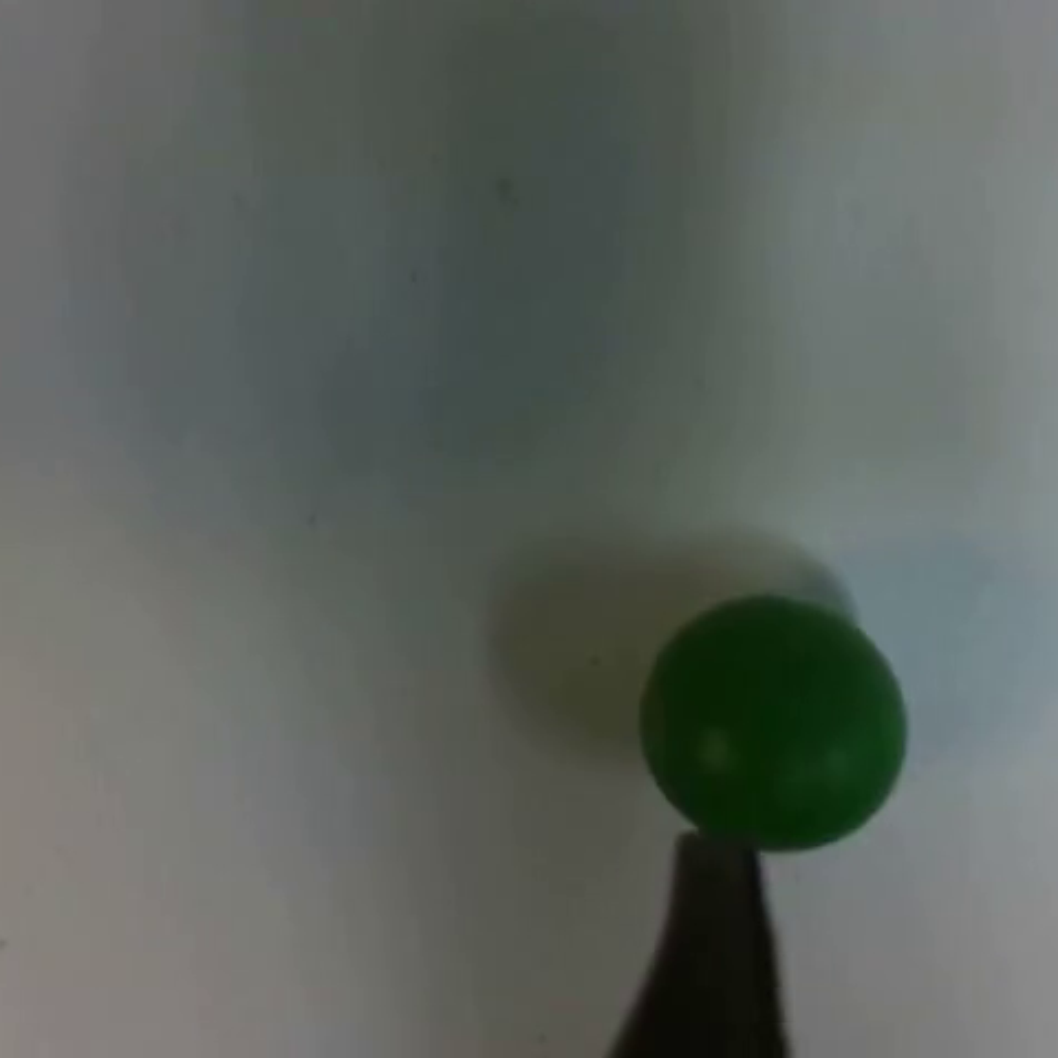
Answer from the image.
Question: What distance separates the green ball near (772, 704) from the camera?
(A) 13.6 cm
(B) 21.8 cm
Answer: (B) 21.8 cm

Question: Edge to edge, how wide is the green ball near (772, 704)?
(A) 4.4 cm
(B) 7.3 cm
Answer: (A) 4.4 cm

